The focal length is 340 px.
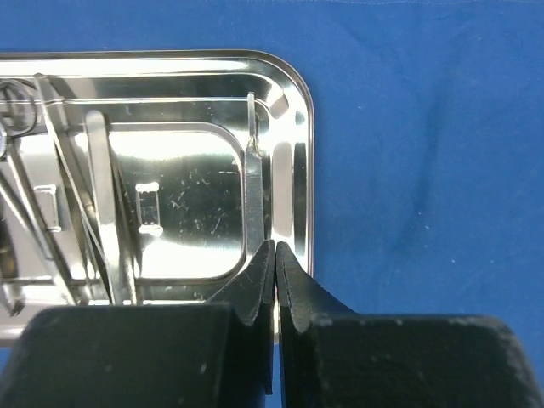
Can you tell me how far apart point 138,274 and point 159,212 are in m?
0.041

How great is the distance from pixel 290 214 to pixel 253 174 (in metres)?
0.031

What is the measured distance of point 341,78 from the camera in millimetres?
180

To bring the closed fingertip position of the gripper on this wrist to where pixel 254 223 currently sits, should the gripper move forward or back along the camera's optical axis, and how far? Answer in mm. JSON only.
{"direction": "forward", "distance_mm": 45}

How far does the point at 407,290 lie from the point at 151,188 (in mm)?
163

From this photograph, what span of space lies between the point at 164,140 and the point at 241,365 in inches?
6.31

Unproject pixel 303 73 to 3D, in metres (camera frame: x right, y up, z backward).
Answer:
(0.014, 0.073, -0.180)

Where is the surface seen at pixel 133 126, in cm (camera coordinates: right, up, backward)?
(-8.0, 4.6, -18.4)

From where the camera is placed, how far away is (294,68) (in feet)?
0.588

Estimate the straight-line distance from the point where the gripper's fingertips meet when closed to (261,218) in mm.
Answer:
47

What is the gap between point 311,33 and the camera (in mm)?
176

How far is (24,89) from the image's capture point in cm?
17.9

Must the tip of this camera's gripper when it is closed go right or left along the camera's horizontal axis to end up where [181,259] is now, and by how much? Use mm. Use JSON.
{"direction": "left", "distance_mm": 57}

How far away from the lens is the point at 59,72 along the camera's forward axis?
0.178 meters

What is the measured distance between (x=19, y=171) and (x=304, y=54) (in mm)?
173

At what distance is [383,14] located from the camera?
0.573ft

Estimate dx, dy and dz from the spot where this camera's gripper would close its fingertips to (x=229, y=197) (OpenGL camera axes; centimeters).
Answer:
(-2.7, 2.5, -4.3)

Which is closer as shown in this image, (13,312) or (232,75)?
(232,75)

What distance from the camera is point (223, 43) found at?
17.7 cm

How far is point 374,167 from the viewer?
18.9 cm

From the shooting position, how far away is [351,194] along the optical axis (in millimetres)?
192

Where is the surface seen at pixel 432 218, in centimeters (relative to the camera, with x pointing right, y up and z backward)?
(8.9, -0.5, -19.4)

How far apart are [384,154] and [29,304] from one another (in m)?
0.233

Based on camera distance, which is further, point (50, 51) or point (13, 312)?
point (13, 312)
